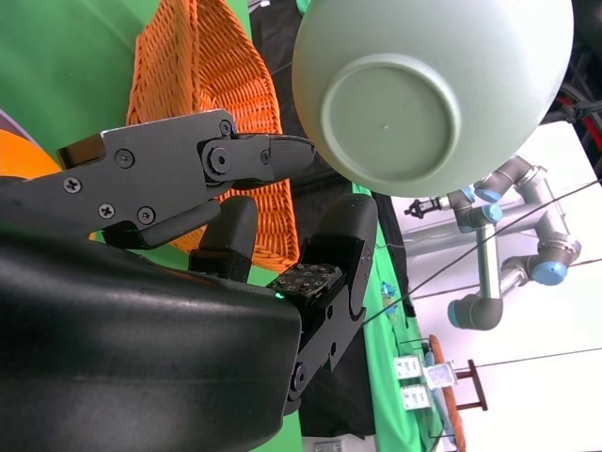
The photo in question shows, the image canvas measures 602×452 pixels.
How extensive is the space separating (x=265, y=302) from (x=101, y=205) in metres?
0.047

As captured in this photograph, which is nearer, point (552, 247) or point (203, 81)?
point (203, 81)

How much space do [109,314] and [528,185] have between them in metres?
1.897

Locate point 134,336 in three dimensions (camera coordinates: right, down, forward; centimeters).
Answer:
(-3.1, 2.0, 6.6)

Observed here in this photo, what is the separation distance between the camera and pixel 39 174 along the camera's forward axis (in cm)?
17.8

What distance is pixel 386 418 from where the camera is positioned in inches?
28.63

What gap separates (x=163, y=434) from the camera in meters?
0.072

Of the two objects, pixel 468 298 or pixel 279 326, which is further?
pixel 468 298

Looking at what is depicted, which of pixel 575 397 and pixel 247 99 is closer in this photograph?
pixel 247 99

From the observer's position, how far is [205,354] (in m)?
0.080

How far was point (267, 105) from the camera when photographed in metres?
0.461

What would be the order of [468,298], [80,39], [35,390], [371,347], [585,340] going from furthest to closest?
[585,340]
[468,298]
[371,347]
[80,39]
[35,390]

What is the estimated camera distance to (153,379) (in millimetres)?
70

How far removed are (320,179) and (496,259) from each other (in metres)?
0.823

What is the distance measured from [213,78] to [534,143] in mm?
2032

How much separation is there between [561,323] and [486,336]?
0.337 m

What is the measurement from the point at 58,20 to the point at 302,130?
0.798 metres

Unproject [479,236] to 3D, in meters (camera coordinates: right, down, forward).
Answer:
(0.678, 0.046, 1.416)

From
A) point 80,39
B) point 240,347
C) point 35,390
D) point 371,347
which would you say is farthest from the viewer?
point 371,347

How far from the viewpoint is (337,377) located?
0.800 m

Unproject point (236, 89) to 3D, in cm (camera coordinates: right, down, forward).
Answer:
(-8.6, -17.1, 46.3)

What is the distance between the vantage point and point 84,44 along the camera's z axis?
29.8cm

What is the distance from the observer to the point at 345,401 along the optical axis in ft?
2.549
